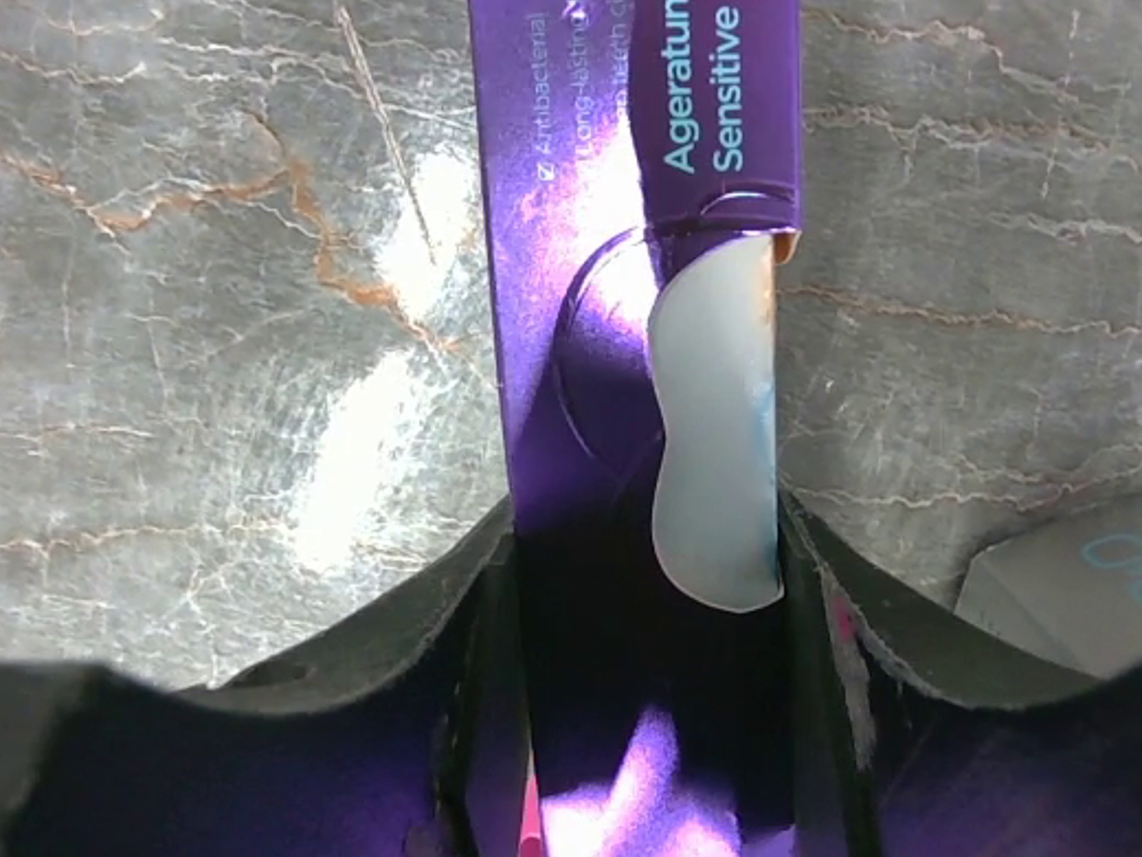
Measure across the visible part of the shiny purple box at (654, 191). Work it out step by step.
True span ≈ 4.1 cm
Edge pixels: (486, 197), (798, 187)
Apparent span = √((798 − 486)² + (197 − 187)²) = 312 px
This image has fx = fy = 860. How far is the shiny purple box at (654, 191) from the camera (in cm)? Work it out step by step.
Depth = focal length × true span ÷ apparent span = 860 × 4.1 ÷ 312 = 11.3 cm
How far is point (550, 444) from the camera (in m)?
0.118
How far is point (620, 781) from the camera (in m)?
0.126
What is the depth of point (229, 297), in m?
0.159
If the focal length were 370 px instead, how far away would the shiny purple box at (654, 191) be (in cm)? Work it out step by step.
Depth = focal length × true span ÷ apparent span = 370 × 4.1 ÷ 312 = 4.9 cm
